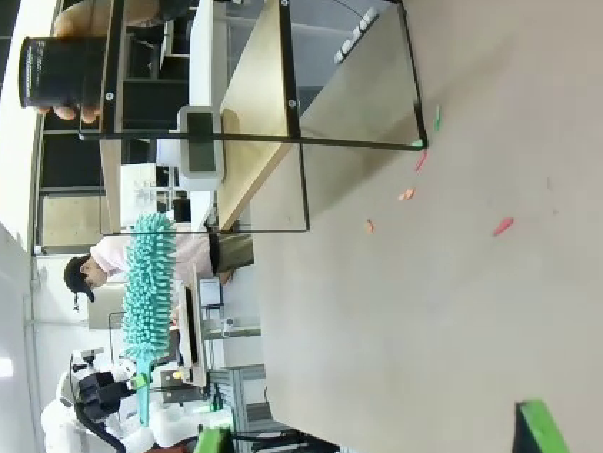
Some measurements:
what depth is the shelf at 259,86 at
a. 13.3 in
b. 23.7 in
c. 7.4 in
b

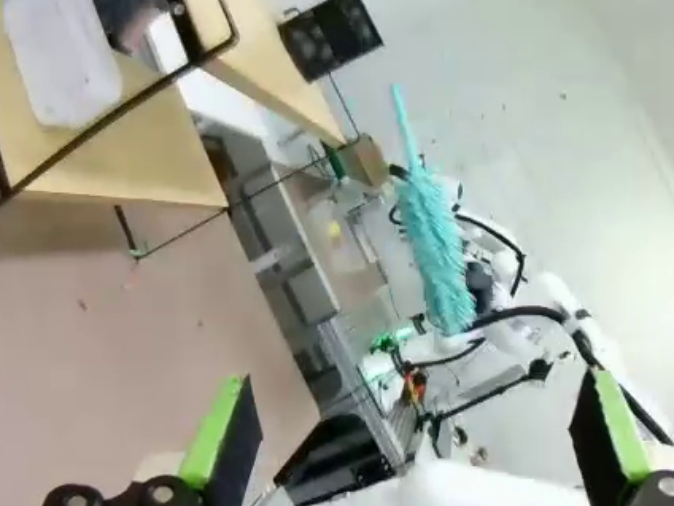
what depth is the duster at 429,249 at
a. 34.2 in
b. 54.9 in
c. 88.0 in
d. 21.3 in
a

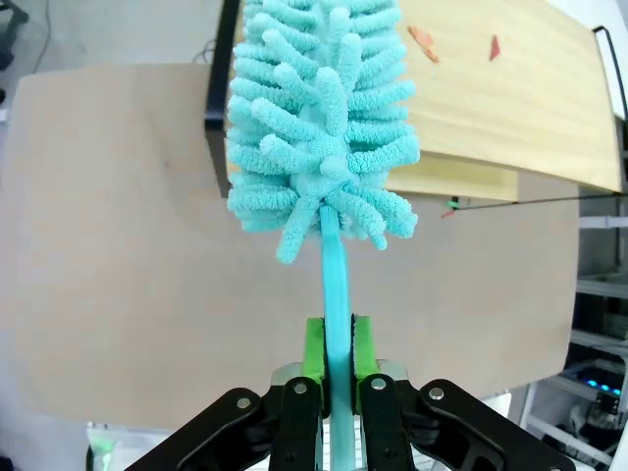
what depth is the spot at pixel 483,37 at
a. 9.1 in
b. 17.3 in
a

